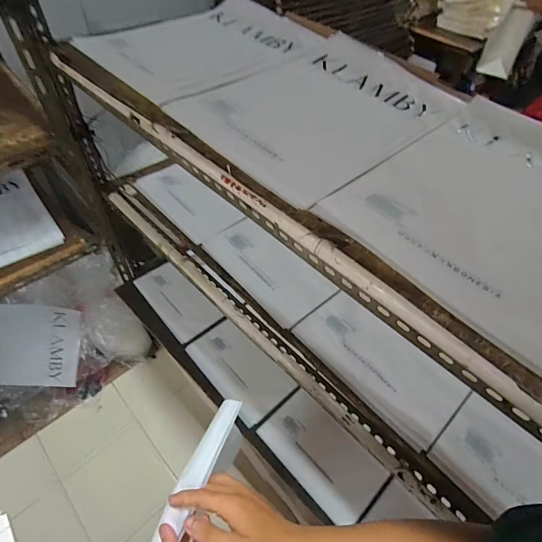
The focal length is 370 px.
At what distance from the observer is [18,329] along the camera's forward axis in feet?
4.265

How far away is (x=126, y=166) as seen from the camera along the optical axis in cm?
151.9

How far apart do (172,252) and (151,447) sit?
0.876m

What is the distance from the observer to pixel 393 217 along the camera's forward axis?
1.449ft

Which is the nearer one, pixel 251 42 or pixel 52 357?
pixel 251 42

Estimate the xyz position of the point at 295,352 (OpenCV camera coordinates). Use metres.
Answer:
(0.046, 0.155, 0.695)

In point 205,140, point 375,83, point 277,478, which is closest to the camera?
point 205,140

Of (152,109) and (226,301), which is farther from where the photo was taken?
(226,301)

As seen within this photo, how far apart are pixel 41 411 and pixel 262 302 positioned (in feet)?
3.791

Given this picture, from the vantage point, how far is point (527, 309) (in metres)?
0.359

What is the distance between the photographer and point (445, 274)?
1.278 ft

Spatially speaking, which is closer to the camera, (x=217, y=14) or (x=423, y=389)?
(x=423, y=389)

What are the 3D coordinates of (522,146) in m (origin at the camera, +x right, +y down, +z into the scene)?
(0.372, -0.185, 0.541)

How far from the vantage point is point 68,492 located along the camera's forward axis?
1216 millimetres

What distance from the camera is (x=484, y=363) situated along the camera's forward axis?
0.327 meters

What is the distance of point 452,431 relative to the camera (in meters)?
0.603

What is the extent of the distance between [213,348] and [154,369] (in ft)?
1.748

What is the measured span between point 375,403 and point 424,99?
20.97 inches

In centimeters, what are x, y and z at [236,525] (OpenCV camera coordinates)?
(-3.6, 26.9, 38.7)

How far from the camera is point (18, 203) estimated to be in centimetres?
109.1

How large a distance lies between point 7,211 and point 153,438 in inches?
35.71

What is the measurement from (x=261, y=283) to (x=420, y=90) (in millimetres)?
468

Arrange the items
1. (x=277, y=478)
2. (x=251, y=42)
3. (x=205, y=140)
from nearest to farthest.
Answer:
(x=205, y=140) < (x=251, y=42) < (x=277, y=478)
